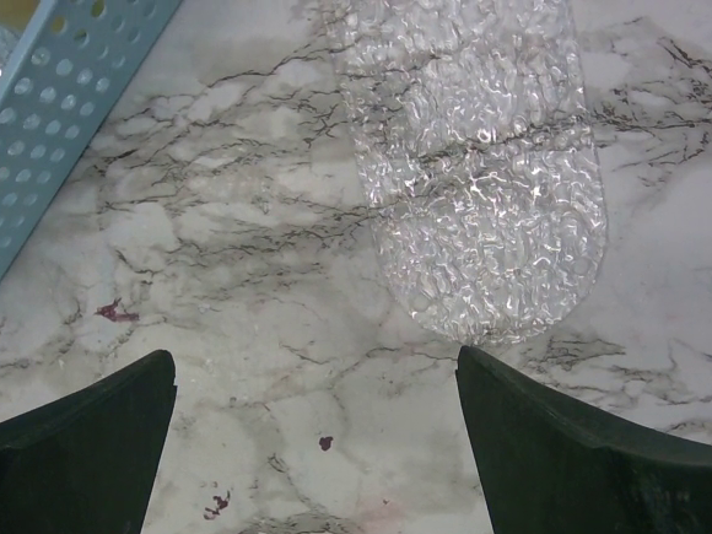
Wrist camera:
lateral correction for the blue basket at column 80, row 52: Left
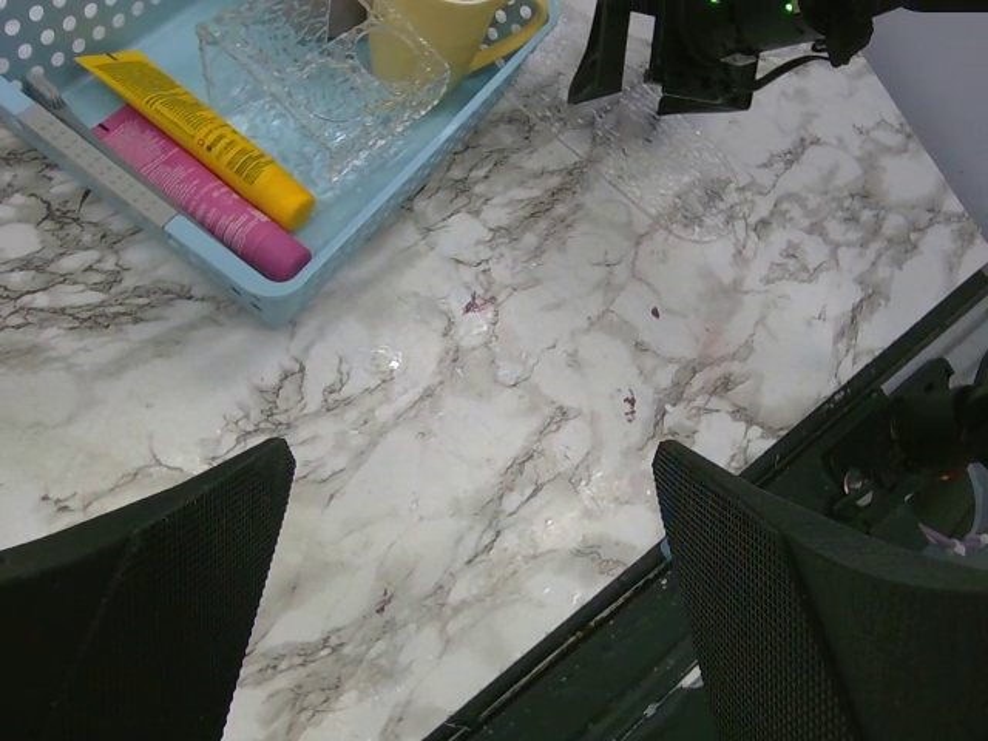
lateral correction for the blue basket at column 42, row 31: Left
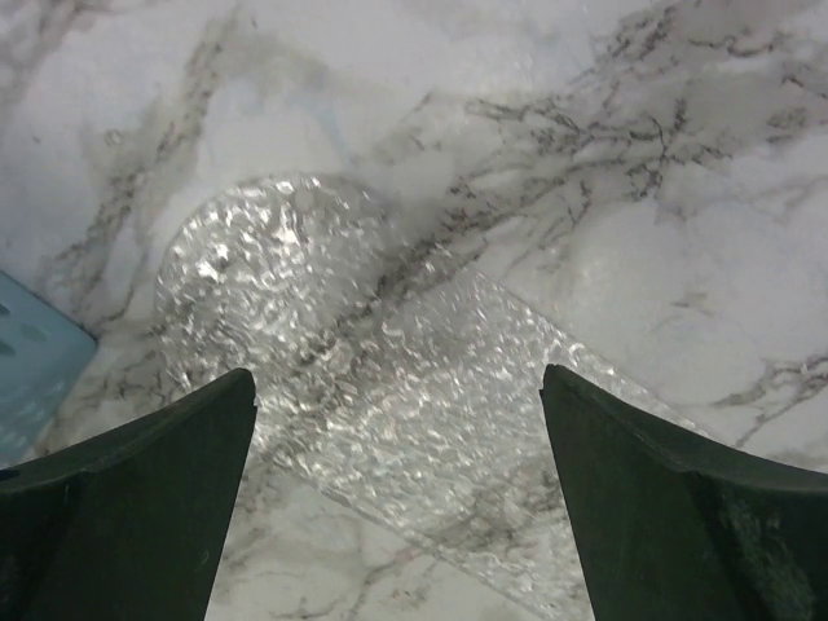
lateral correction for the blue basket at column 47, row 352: Left
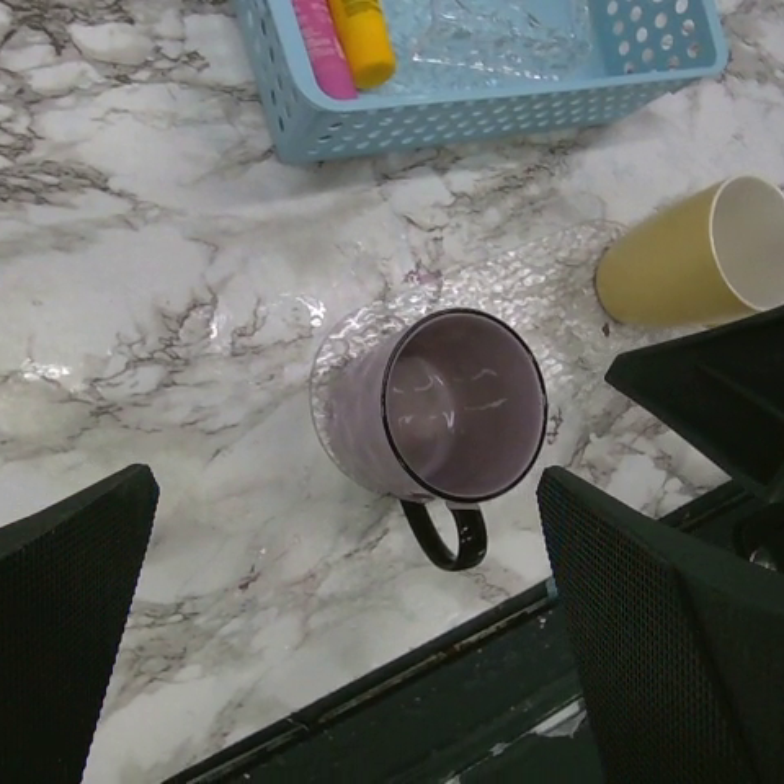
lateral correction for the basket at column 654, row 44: Right
